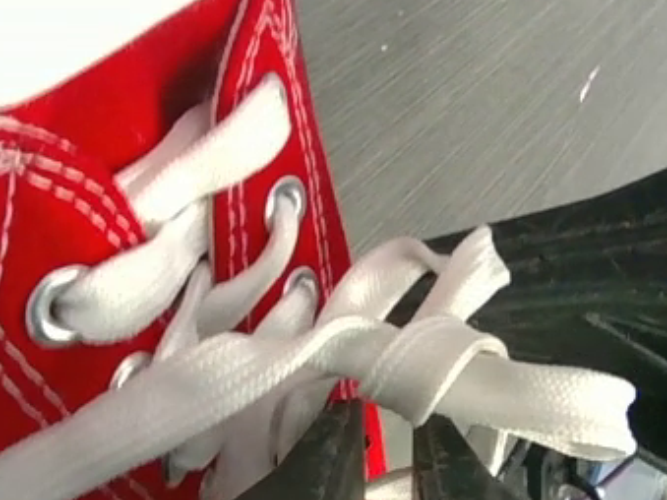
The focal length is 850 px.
> Could you check if pixel [219, 168] is closer to the camera than 20 cm?
Yes
> Give me the depth of pixel [6, 335]. A rough figure will do.
10 cm
> Which one's nearer, pixel [14, 103] or pixel [264, 121]?
Pixel [14, 103]
